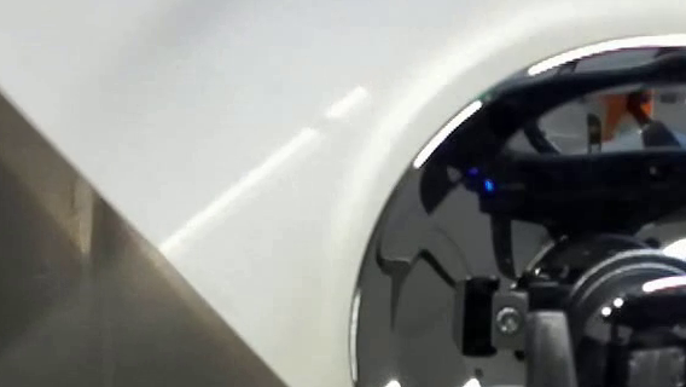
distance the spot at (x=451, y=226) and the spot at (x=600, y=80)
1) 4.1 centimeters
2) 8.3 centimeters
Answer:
1)
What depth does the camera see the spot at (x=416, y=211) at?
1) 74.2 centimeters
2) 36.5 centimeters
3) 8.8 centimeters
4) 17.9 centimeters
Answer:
4)
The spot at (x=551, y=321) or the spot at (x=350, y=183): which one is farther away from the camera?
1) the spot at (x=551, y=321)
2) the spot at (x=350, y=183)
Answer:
2)
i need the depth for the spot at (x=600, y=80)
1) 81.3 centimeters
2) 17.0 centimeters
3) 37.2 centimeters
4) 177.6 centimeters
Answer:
2)
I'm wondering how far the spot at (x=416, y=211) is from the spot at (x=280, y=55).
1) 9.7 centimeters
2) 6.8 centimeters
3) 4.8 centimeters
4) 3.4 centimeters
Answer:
3)
